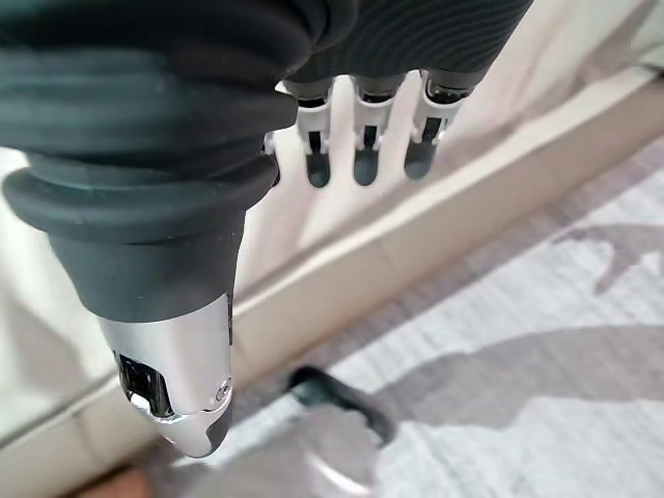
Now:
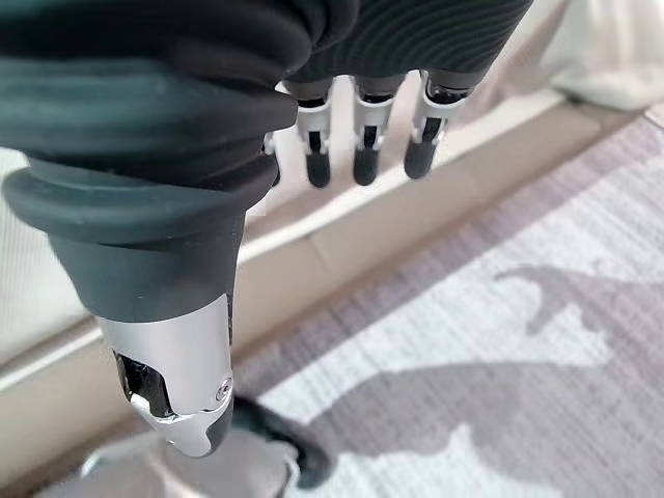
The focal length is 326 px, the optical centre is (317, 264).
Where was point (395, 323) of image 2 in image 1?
[455, 306]
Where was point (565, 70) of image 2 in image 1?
[656, 51]
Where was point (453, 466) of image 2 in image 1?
[508, 438]
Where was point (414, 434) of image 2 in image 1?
[471, 408]
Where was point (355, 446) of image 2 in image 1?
[415, 416]
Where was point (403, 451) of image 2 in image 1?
[460, 424]
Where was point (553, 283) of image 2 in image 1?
[626, 266]
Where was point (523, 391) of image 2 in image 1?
[584, 374]
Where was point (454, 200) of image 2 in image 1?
[526, 196]
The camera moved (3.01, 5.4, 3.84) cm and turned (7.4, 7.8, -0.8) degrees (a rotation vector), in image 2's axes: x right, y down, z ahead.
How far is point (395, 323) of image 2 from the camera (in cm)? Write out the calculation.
In image 1: (455, 306)
Lens distortion: small
Corrected for the turn = (455, 306) rotated by (-7.4, -7.8, 0.8) degrees = (407, 348)
Shift in y = 348 - 323 = 25 px
Pixels from centre = 348 - 264 = 84 px
Depth = (focal length × move down - pixels from centre × move ahead) / shift = (326 × 5.4 - 84 × 3.84) / 25 = (1760.4 - 322.56) / 25 = 1437.84 / 25 = 57.5 cm
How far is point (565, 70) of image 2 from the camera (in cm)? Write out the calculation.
In image 1: (656, 51)
Lens distortion: too large to triangulate
Depth by eye ≈ 41.2 cm
